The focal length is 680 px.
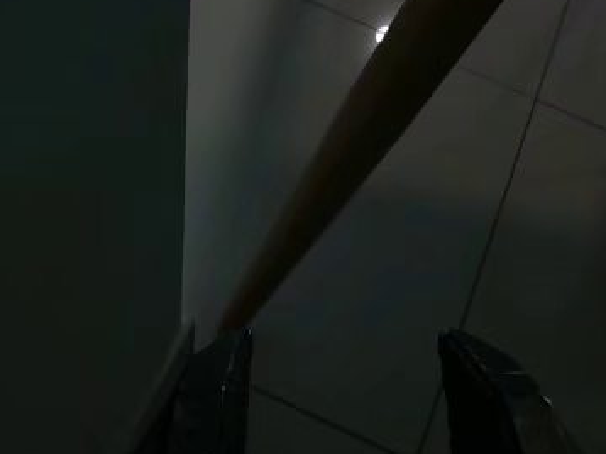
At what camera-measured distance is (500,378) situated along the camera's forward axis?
86 mm

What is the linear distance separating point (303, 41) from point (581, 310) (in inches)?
21.83

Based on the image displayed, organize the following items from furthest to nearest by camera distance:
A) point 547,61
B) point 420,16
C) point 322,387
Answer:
point 547,61 > point 322,387 > point 420,16

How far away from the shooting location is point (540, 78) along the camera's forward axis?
1.080 meters

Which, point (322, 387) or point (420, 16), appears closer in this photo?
point (420, 16)

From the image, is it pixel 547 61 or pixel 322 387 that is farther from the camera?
pixel 547 61

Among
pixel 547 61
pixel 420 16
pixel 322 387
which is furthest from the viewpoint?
pixel 547 61

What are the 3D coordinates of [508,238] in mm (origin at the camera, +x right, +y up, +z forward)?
(282, -15, 932)

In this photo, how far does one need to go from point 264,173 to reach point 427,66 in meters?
0.491

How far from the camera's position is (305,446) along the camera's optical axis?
29.56 inches

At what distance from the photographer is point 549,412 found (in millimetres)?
82

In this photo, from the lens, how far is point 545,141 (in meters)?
1.024

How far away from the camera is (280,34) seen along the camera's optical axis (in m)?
1.038

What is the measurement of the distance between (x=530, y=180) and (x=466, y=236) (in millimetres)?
146

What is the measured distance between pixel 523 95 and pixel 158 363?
718 mm

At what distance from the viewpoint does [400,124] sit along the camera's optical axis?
1.613ft

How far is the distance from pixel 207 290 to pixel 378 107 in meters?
0.413

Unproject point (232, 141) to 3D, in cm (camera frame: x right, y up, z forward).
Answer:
(-9.5, 11.6, 93.5)

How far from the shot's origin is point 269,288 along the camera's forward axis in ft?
2.273

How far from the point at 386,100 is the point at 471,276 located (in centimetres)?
47.7

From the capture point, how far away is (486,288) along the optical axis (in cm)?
88.9

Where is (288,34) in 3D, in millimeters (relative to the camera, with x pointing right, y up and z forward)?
(-21, 288, 1042)
